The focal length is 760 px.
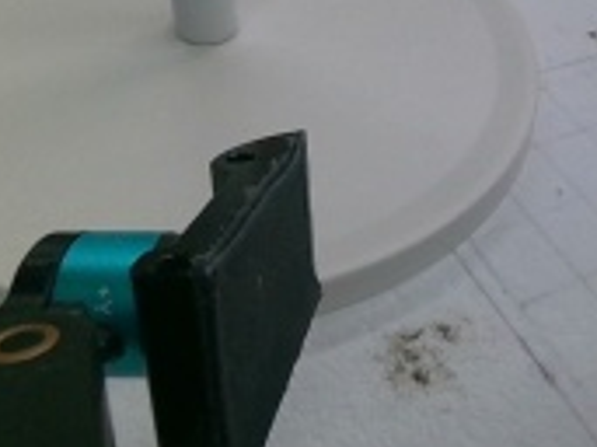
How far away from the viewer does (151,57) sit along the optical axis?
0.24 metres

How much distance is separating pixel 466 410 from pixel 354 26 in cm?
13.6

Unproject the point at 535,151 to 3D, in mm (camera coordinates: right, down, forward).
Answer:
(73, -22, 225)

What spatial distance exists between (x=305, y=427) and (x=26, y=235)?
0.08 m

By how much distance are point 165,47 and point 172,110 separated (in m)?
0.03

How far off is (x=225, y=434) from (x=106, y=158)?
14.2cm

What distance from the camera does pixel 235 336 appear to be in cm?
8.0

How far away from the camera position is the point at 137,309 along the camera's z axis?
0.257ft

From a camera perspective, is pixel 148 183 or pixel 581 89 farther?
pixel 581 89

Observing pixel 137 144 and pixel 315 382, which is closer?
pixel 315 382

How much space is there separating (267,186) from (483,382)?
0.10 metres

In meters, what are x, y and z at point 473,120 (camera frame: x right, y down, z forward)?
(0.052, -0.030, 0.220)

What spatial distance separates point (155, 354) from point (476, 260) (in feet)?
0.44

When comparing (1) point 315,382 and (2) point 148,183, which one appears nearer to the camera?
(1) point 315,382

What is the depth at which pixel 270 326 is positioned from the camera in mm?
91

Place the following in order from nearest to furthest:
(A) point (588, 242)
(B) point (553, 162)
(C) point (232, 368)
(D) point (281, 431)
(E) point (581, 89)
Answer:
(C) point (232, 368), (D) point (281, 431), (A) point (588, 242), (B) point (553, 162), (E) point (581, 89)

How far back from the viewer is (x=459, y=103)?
8.85 inches

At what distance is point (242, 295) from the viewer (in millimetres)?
82

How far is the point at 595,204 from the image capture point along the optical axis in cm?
21.0

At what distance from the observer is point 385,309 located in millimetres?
189

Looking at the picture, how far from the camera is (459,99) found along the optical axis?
0.23 meters

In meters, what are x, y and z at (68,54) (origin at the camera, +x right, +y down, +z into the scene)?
(-0.067, -0.051, 0.240)

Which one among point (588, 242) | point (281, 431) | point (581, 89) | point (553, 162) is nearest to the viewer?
point (281, 431)
